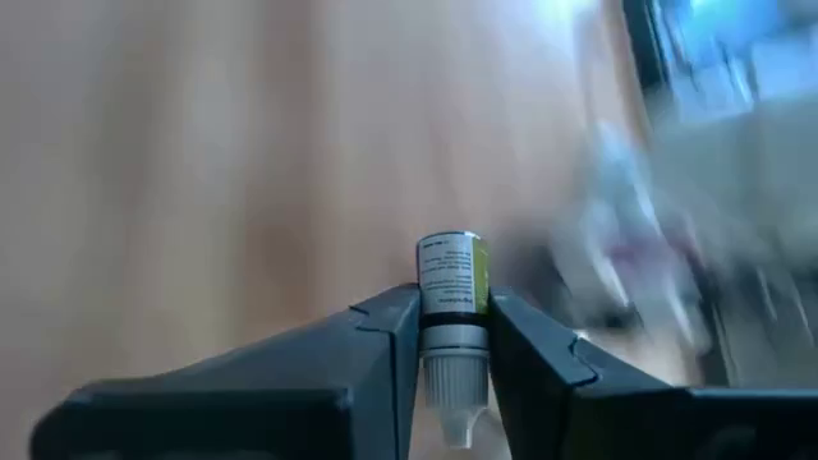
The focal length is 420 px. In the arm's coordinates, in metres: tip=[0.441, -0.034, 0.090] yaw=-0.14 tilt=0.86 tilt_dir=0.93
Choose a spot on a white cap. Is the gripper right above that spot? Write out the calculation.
White cap: pixel (450, 335)
Going straight down, the gripper lands at: (333, 341)
Gap right in the picture ≈ -0.008 m (as if seen from straight overhead; perspective puts the point's pixel right of the landing spot)
Gap up in the picture ≈ -0.010 m
Picture right, in the arm's axes = (cos(yaw), sin(yaw)) = (cos(-0.14), sin(-0.14)) = (0.990, -0.140)
Picture up, in the arm's axes = (-sin(yaw), cos(yaw)) = (0.140, 0.990)
Move = gap right · picture right + gap up · picture up = -0.008 · (0.990, -0.140) + (-0.010) · (0.140, 0.990) = (-0.009, -0.009) m
New position = tip + move = (0.441, -0.034) + (-0.009, -0.009) = (0.432, -0.043) m
Distance to move = √((-0.009)² + (-0.009)²) = 0.013 m
Lined up (within 0.02 m)? 0.013 < 0.02, so yes
